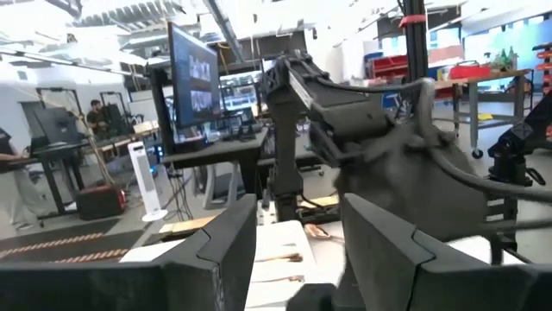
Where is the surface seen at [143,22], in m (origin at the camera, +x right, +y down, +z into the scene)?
(-2.111, -2.132, 4.339)

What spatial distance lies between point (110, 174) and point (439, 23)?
5.800 m

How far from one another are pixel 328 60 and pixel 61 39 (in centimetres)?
446.0

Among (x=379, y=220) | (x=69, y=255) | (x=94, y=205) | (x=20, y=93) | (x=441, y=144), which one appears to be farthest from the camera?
(x=20, y=93)

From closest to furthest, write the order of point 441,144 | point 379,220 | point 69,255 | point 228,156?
point 379,220, point 441,144, point 228,156, point 69,255

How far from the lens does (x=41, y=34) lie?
13.533 ft

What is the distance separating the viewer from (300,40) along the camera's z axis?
513.5 centimetres

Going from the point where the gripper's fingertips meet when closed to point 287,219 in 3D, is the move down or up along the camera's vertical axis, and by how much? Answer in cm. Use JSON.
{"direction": "down", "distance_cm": 13.4}

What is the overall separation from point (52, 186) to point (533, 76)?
6129 mm

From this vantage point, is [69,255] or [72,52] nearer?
[69,255]

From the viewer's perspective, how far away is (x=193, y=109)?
50.66 inches

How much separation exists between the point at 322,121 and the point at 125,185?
445.2 cm

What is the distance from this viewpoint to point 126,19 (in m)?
4.207

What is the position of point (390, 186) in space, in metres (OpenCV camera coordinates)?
(0.074, 0.018, 0.185)

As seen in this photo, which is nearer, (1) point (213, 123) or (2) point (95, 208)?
(1) point (213, 123)

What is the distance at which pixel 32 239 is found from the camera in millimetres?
3193

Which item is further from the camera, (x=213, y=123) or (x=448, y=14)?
(x=448, y=14)

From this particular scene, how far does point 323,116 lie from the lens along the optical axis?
0.263 m

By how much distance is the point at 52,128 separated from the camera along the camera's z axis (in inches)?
136.18

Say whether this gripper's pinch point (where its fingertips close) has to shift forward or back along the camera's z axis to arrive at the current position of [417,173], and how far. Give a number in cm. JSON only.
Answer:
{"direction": "forward", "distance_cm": 7.3}

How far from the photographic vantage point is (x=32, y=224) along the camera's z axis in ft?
12.056

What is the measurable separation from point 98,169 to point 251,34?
337.2cm

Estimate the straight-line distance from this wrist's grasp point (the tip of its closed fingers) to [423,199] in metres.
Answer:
0.107

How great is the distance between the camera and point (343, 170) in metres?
0.246

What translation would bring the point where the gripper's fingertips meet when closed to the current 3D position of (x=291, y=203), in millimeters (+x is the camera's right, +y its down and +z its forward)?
(22, 94, 591)

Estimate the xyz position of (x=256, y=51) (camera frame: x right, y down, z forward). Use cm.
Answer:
(-39.7, -195.2, 510.2)

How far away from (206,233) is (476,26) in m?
5.660
